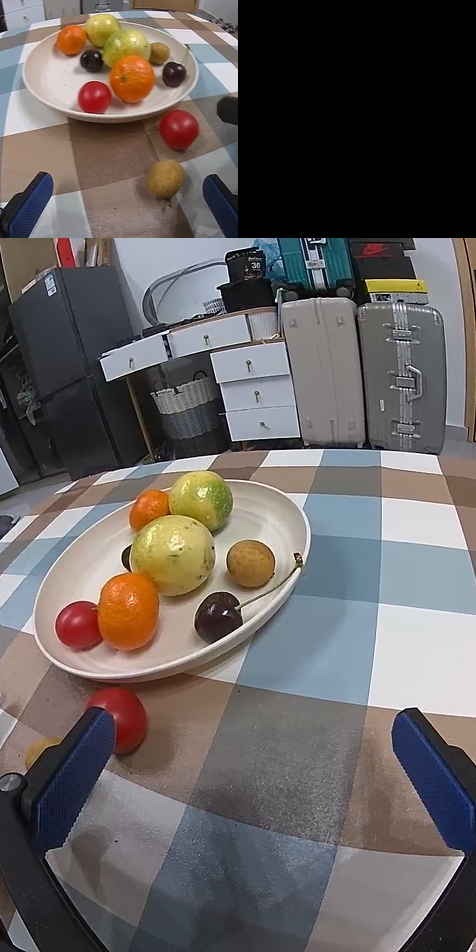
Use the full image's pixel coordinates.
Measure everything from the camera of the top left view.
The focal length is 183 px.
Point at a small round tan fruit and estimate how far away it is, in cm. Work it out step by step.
Location: (164, 178)
Edges: (151, 194), (178, 162)
Size in the image = √((178 - 151)² + (194 - 162)²) = 42 px
True size ≈ 2.7 cm
Depth = focal length × true size / size in the image = 183 × 2.7 / 42 = 11.8 cm
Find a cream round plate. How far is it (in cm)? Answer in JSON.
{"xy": [42, 83], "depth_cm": 18.1}
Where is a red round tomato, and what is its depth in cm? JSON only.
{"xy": [178, 129], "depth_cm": 13.1}
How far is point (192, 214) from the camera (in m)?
0.113
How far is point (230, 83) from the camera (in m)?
0.221
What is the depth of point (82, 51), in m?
0.230
